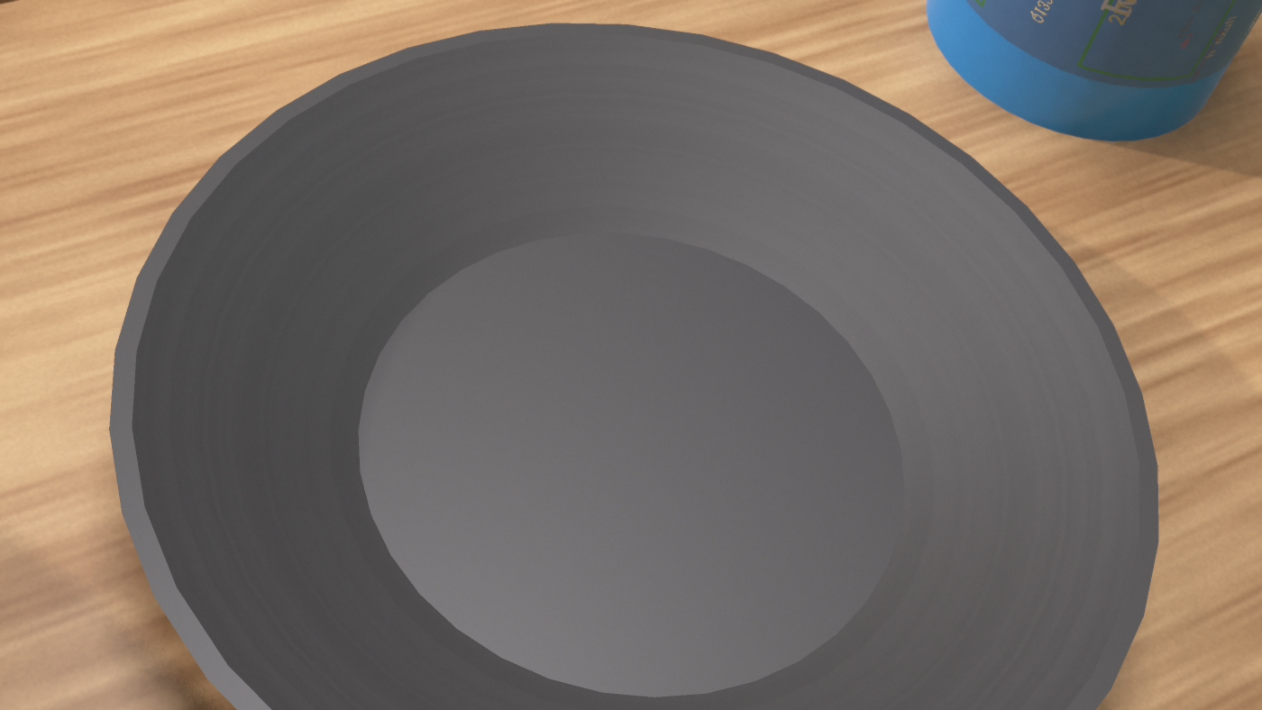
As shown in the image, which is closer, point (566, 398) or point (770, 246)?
point (566, 398)

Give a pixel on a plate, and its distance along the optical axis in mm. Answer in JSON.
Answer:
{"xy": [626, 399], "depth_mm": 247}

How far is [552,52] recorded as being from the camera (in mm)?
270

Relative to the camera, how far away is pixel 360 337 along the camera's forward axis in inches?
9.61

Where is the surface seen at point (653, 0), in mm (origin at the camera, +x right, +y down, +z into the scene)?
(5, -74, 314)

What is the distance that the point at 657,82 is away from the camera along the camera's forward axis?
0.273m

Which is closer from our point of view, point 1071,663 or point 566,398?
point 1071,663

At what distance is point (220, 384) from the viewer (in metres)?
0.224

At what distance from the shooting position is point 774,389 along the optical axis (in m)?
0.252

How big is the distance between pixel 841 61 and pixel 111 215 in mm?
147

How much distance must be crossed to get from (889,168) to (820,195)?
0.043 ft

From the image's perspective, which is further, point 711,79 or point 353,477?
point 711,79

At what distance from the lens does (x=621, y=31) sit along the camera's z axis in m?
0.273

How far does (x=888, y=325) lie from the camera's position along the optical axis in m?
0.260

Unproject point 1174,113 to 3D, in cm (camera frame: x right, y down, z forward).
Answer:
(11.1, -4.9, 30.7)

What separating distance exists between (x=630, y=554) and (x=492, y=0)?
0.132 metres

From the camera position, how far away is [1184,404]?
269 mm

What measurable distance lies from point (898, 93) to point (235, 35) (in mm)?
132
